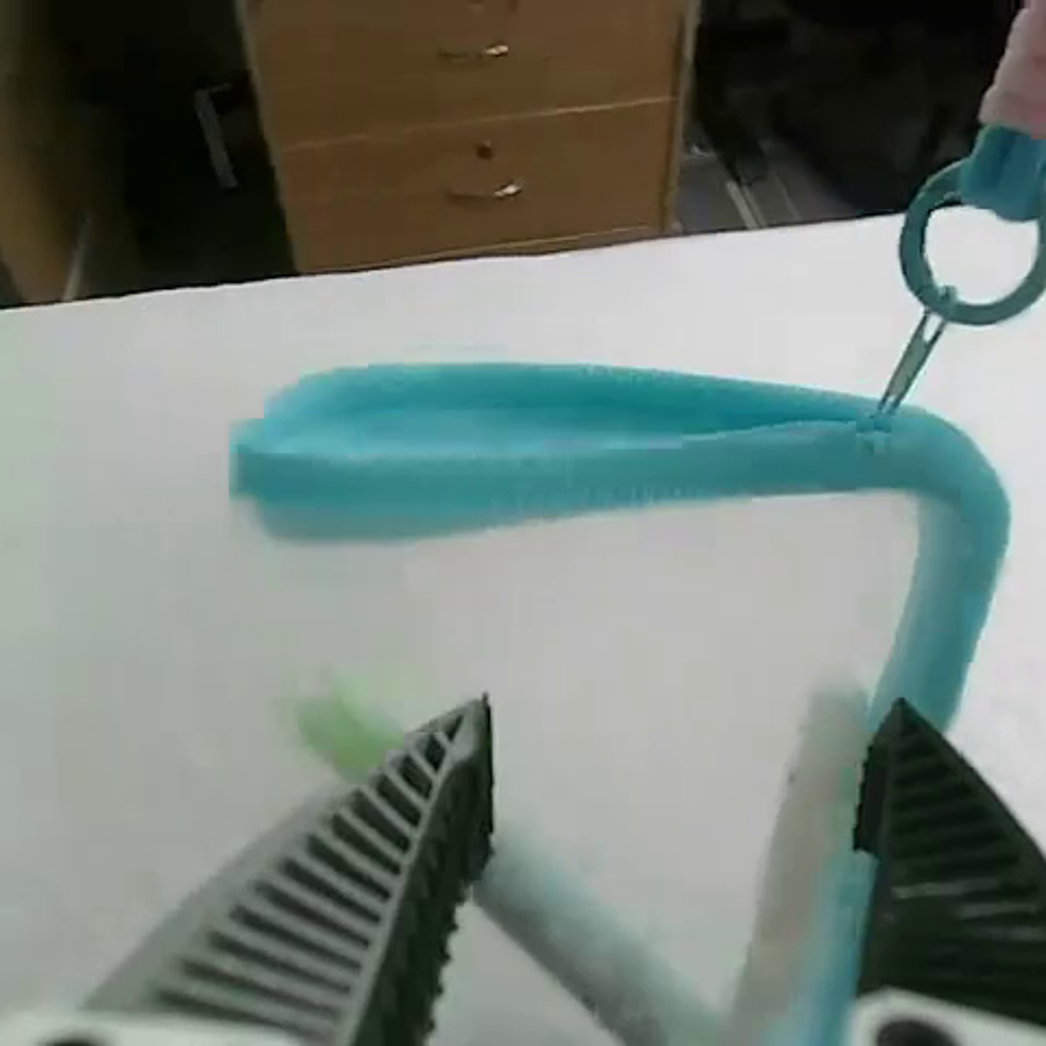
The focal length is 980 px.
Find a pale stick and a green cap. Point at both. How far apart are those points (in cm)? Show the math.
Pale stick: at (805, 809), depth ~ 31.8 cm
Green cap: at (349, 731), depth ~ 33.6 cm
Gap across the image ~ 15.2 cm
Depth gap = 33.6 - 31.8 = 1.8 cm
Distance = sqrt(gap across the image**2 + depth gap**2) = sqrt(15.2**2 + 1.8**2) = 15.3 cm
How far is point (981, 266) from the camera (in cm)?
50.3
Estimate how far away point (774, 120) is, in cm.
203.2
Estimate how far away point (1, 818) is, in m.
0.318
